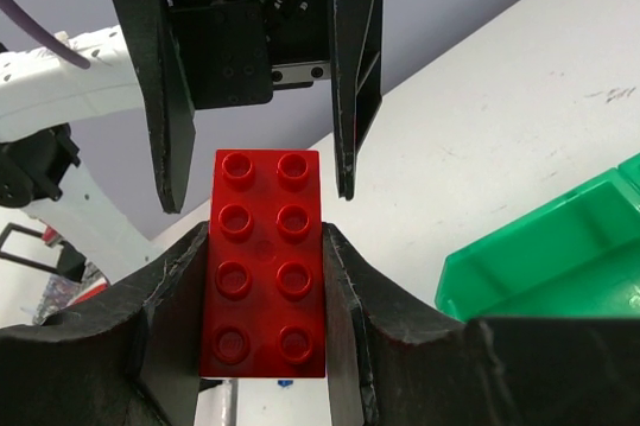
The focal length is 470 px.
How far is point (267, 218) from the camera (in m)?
0.132
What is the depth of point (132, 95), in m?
0.346
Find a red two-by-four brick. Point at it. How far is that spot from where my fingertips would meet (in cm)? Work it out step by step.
Where the fingertips would meet: at (266, 232), depth ≈ 14.9 cm
Red two-by-four brick: at (265, 284), depth ≈ 12.3 cm
Forward = object depth - fingertip depth = 12.3 - 14.9 = -2.6 cm
Right of the fingertips ≈ 0.1 cm
Down from the fingertips ≈ 1.0 cm
Straight-line distance = √(forward² + right² + down²) = √((-2.6)² + 0.1² + 1.0²) = 2.8 cm
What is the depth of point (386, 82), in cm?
77.4
